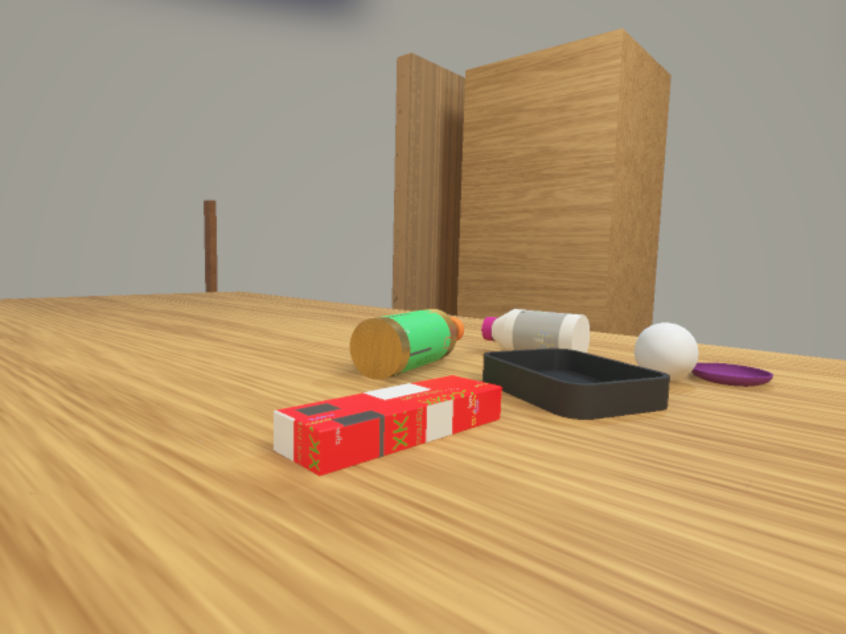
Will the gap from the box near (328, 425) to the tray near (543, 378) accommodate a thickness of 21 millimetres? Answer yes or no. Yes
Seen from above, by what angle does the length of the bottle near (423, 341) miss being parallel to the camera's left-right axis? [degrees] 62 deg
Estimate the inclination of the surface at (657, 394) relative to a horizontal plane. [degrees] 90 deg
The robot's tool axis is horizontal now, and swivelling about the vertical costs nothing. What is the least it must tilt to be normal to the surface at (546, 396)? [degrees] 0 deg
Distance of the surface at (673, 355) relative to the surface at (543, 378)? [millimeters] 161 millimetres
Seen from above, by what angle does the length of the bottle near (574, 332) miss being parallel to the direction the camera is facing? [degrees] 53 deg
